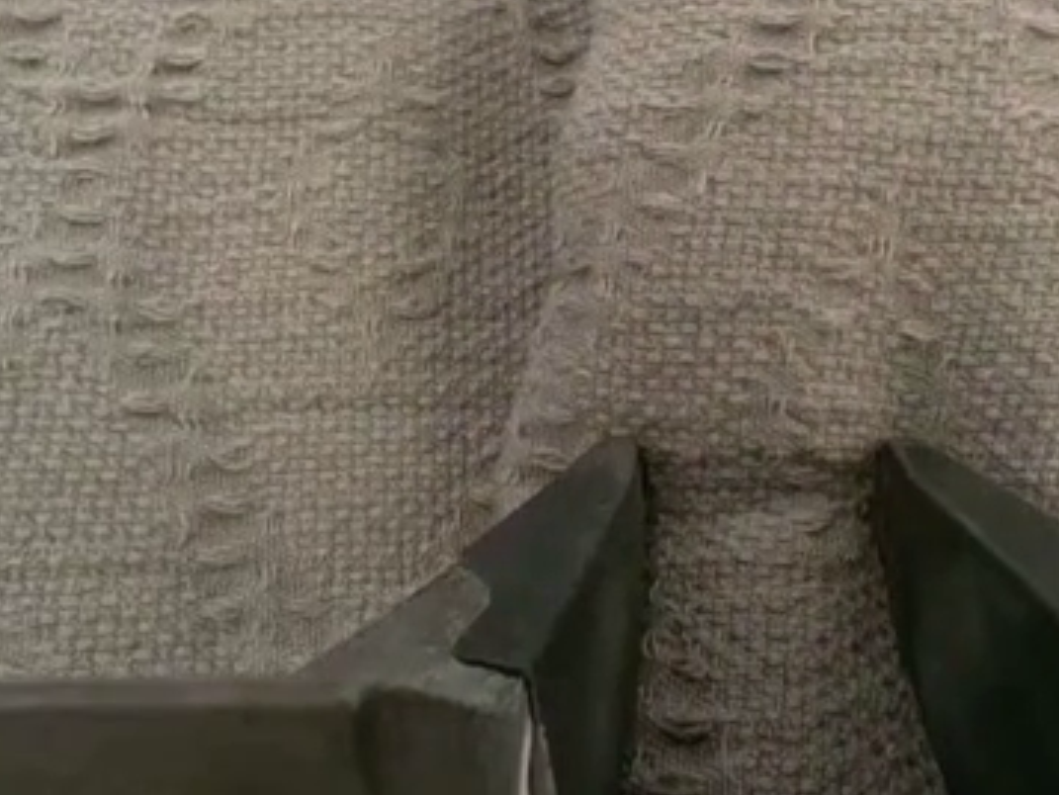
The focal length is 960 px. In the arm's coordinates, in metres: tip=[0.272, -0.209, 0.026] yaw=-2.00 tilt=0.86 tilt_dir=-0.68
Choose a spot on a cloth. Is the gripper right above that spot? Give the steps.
Cloth: pixel (348, 134)
Going straight down, the gripper lands at: (758, 489)
Gap right in the image ≈ -0.052 m
Gap up in the image ≈ 0.050 m
Image right, in the arm's axes = (cos(yaw), sin(yaw)) = (cos(-2.00), sin(-2.00)) = (-0.416, -0.909)
Image up, in the arm's axes = (-sin(yaw), cos(yaw)) = (0.909, -0.416)
Move = gap right · image right + gap up · image up = -0.052 · (-0.416, -0.909) + 0.050 · (0.909, -0.416) = (0.067, 0.026) m
Goal = tip + move = (0.272, -0.209) + (0.067, 0.026) = (0.339, -0.183) m
Distance to move = √(0.067² + 0.026²) = 0.072 m
Lined up (within 0.02 m)? 0.072 ≥ 0.02, so no
